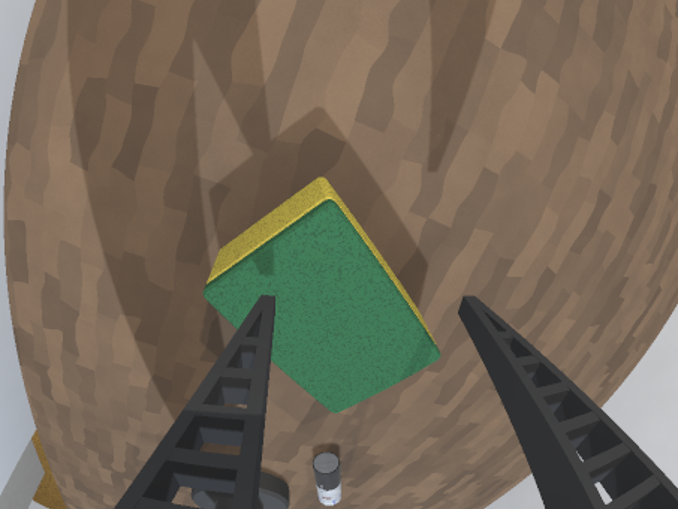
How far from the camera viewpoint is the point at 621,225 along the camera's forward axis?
188 mm

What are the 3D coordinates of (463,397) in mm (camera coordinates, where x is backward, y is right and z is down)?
(-234, 95, 106)

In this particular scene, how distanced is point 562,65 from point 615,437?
166mm

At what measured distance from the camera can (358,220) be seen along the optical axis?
6.28 inches

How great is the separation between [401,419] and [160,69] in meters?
0.262

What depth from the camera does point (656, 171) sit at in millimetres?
175

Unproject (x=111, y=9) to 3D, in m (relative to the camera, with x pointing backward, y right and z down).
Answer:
(-0.098, -0.094, -0.105)

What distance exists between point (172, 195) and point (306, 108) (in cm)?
7.1

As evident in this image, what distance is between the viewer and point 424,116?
0.142 meters

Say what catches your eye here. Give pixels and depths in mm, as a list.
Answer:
- sponge (324, 300): 131 mm
- battery (328, 478): 230 mm

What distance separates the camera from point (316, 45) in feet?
0.401

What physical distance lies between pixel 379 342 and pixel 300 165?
0.271 ft

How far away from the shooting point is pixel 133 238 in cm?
14.8

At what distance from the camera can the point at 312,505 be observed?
29.7 centimetres

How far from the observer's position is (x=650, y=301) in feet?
0.774
